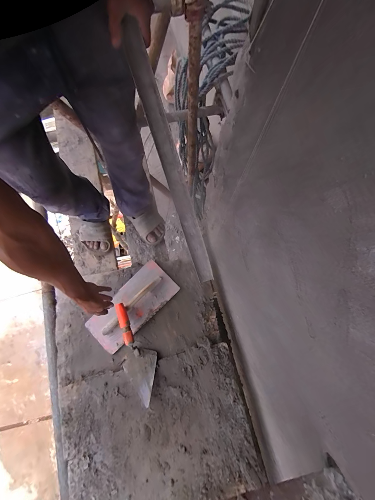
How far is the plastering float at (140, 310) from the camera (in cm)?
79.7
